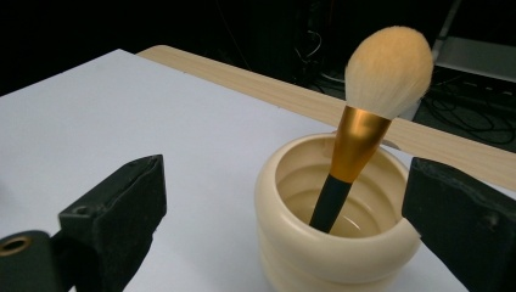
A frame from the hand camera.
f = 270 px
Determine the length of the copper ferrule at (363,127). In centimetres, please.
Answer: Around 4.5 cm
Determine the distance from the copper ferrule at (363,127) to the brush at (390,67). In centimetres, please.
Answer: Around 3.6 cm
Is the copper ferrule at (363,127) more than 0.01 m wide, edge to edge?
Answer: Yes
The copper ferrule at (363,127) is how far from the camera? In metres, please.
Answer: Around 0.158 m
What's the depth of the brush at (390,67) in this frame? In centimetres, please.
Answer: Around 14.6 cm
